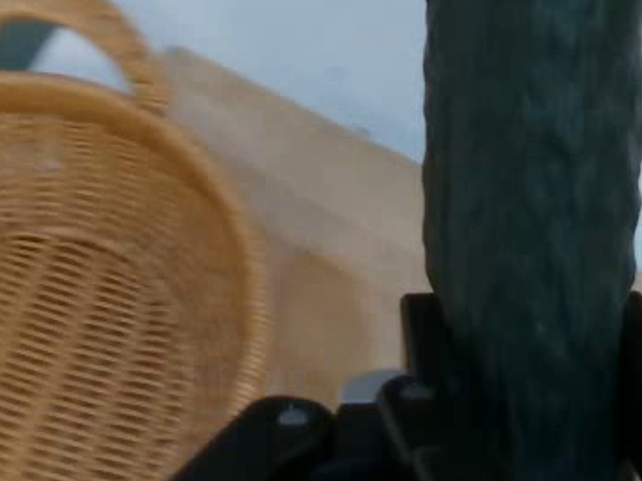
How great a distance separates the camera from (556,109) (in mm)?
144

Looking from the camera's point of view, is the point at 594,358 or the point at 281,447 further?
the point at 594,358

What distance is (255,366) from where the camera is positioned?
17.22 inches

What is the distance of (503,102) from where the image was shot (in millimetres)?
146

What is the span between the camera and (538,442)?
157 millimetres

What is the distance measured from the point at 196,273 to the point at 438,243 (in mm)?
356

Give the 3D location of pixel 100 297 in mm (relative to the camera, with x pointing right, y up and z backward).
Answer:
(-106, -27, -529)

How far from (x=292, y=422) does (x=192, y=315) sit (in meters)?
0.380

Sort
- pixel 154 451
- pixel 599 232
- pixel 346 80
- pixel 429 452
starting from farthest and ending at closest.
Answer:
1. pixel 346 80
2. pixel 154 451
3. pixel 599 232
4. pixel 429 452

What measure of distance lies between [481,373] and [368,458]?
28 millimetres

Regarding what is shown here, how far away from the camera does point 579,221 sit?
0.149m

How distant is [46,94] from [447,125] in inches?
15.77

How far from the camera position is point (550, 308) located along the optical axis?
0.496ft

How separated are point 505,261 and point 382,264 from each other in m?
0.373

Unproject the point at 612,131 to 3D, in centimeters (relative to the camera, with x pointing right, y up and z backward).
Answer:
(3.9, 1.5, -14.7)

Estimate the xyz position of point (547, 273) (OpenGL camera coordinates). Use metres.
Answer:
(0.031, -0.005, -0.150)

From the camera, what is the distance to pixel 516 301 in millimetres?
152

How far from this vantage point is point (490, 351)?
155 mm

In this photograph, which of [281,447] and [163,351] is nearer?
[281,447]

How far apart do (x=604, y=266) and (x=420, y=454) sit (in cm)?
4.8

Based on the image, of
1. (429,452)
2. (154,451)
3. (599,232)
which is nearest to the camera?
(429,452)

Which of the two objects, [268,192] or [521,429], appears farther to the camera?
[268,192]

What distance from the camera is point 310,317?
20.33 inches
